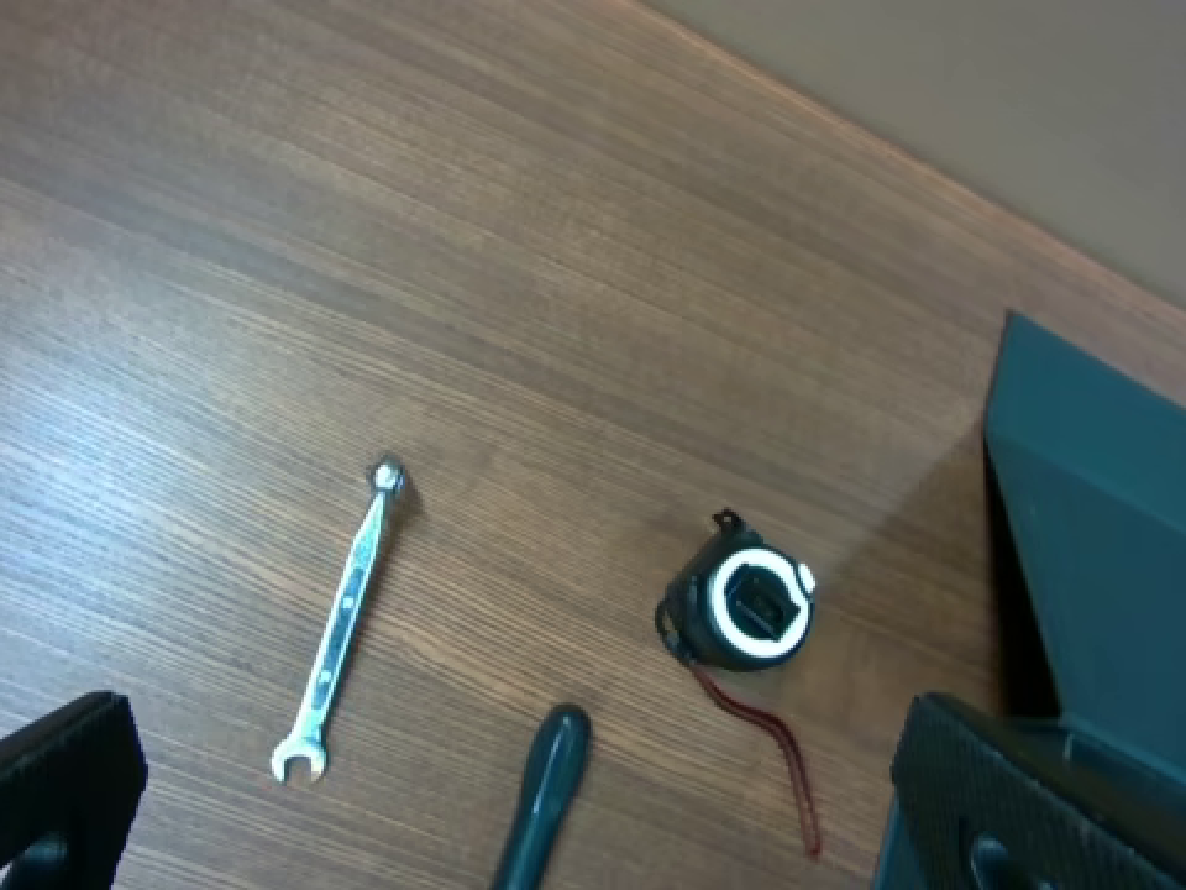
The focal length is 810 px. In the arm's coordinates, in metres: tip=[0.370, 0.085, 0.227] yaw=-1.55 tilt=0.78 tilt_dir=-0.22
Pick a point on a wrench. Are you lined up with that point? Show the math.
Wrench: at (302, 745)
Going straight down, the gripper lands at: (383, 703)
Gap right in the picture ~ -0.029 m
Gap up in the picture ~ -0.015 m
Picture right, in the arm's axes = (cos(yaw), sin(yaw)) = (cos(-1.55), sin(-1.55)) = (0.021, -1.000)
Picture up, in the arm's axes = (-sin(yaw), cos(yaw)) = (1.000, 0.021)
Move = gap right * picture right + gap up * picture up = -0.029 * (0.021, -1.000) + (-0.015) * (1.000, 0.021) = (-0.016, 0.029) m
New position = tip + move = (0.370, 0.085) + (-0.016, 0.029) = (0.354, 0.114) m
Distance to move = sqrt((-0.016)**2 + 0.029**2) = 0.033 m
Lined up (within 0.02 m)? 0.033 >= 0.02, so no
